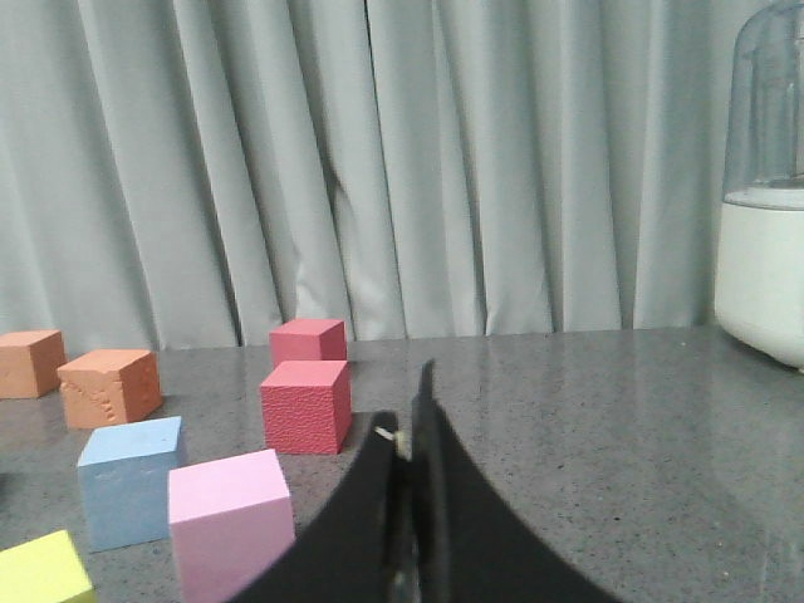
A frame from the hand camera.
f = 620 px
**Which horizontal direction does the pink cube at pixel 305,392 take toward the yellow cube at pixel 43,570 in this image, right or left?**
left

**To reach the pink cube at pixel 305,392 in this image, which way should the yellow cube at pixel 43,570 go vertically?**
up

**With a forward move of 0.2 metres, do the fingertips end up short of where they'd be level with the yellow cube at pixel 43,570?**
no

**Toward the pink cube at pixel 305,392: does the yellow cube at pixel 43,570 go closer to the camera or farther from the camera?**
farther

